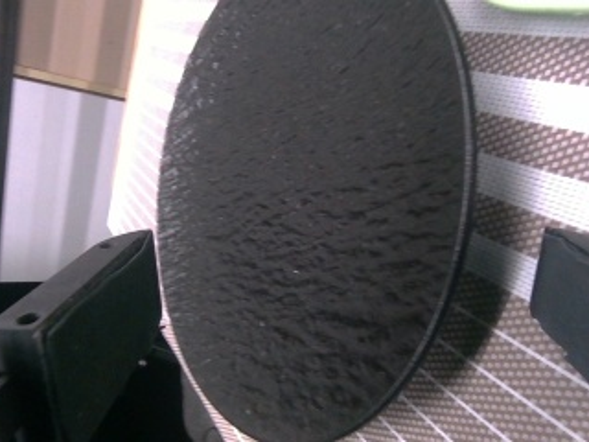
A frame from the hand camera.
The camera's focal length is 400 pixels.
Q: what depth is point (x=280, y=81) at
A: 182 mm
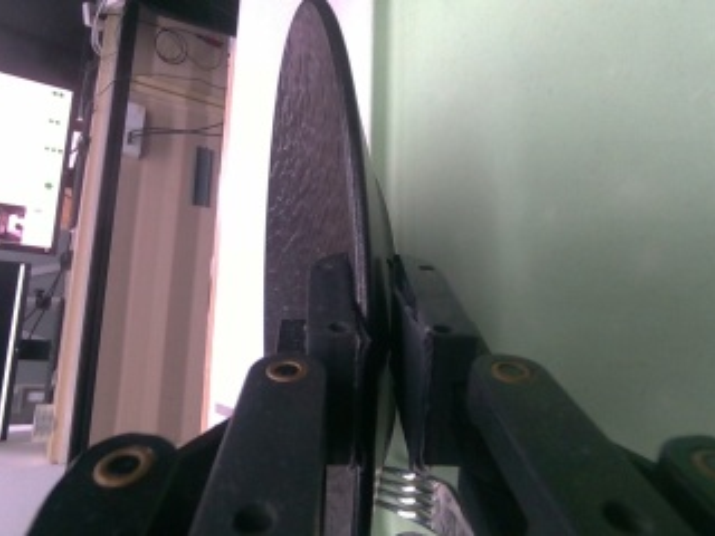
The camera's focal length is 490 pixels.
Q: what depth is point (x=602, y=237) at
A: 183 mm
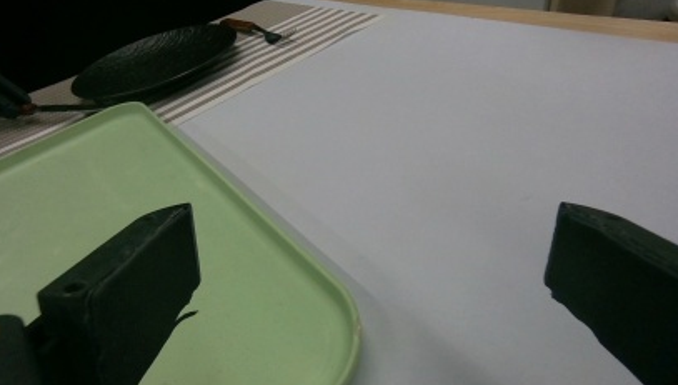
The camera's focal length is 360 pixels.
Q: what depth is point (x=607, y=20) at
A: 342 mm
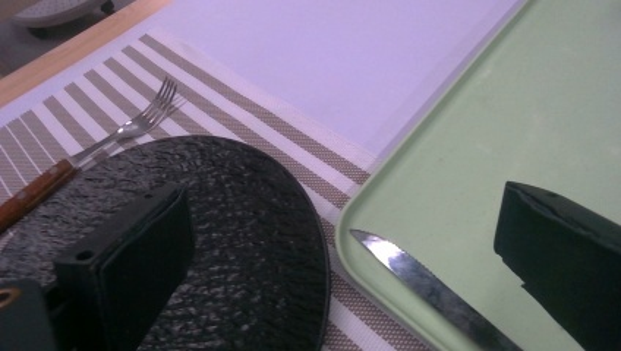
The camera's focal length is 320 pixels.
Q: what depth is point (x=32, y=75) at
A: 368 mm
